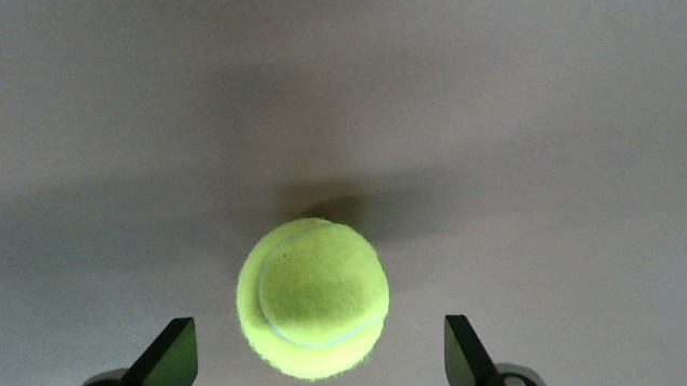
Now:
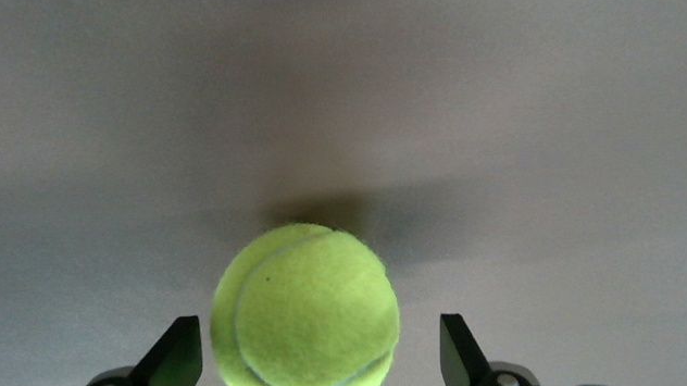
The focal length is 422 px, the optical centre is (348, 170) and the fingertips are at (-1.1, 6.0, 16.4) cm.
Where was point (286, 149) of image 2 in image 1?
[298, 154]
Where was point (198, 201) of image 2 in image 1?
[224, 199]
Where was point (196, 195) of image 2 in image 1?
[222, 194]
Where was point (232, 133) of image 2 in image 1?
[252, 141]
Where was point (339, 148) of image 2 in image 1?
[342, 152]
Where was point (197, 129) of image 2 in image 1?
[223, 140]
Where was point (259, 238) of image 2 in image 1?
[276, 228]
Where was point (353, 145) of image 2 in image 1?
[357, 145]
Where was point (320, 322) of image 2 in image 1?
[325, 287]
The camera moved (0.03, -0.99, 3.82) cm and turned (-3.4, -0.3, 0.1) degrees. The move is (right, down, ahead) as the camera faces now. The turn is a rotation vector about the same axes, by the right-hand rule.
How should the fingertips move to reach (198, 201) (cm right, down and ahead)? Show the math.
Match in image 1: (224, 199)
Lens distortion: small
Corrected for the turn = (224, 199) rotated by (3.4, 0.3, -0.1) degrees = (227, 174)
Shift in x = 227 − 198 = 29 px
Pixels from centre = 227 − 348 = -121 px
Depth = (focal length × move right − pixels from centre × move ahead) / shift = (422 × 0.03 − (-121) × 3.82) / 29 = (12.66 − (-462.22)) / 29 = 474.88 / 29 = 16.4 cm
Right of the camera = (x − centre x) × depth / focal length = (198 − 348) × 16.4 / 422 = -5.8 cm
Down from the camera = (y − centre y) × depth / focal length = (201 − 170) × 16.4 / 422 = 1.2 cm
Offset = (right, down, depth) − fingertips = (-5.8, 1.2, 16.4) − (-1.1, 6.0, 16.4) = (-4.7, -4.8, 0.0) cm
Is that point where the fingertips would close? no
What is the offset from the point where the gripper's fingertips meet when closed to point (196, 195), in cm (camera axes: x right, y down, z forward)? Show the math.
Match in image 1: (222, 194)
Lens distortion: small
Corrected for the turn = (222, 194) rotated by (3.4, 0.3, -0.1) degrees = (225, 169)
Shift in x = 225 − 196 = 29 px
Pixels from centre = 225 − 348 = -123 px
Depth = (focal length × move right − pixels from centre × move ahead) / shift = (422 × 0.03 − (-123) × 3.82) / 29 = (12.66 − (-469.86)) / 29 = 482.52 / 29 = 16.6 cm
Right of the camera = (x − centre x) × depth / focal length = (196 − 348) × 16.6 / 422 = -6.0 cm
Down from the camera = (y − centre y) × depth / focal length = (195 − 170) × 16.6 / 422 = 1.0 cm
Offset = (right, down, depth) − fingertips = (-6.0, 1.0, 16.6) − (-1.1, 6.0, 16.4) = (-4.9, -5.0, 0.2) cm
Is that point where the fingertips would close? no
